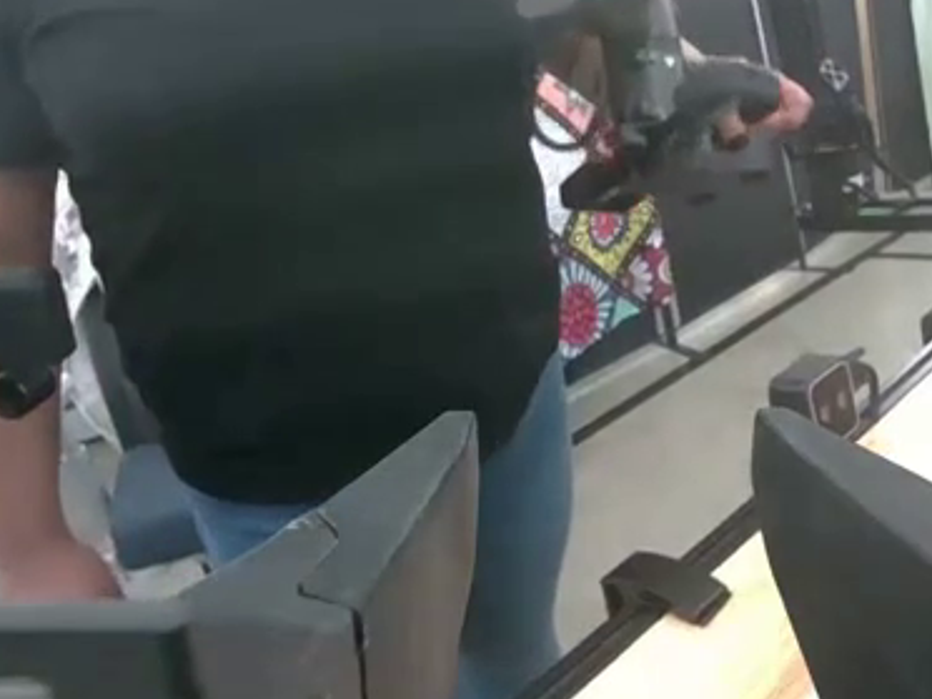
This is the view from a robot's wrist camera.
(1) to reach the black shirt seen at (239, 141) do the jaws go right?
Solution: no
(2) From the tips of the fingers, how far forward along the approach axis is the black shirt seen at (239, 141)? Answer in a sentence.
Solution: In the gripper's forward direction, the gap from the tips to the black shirt seen at (239, 141) measures 37.0 centimetres.
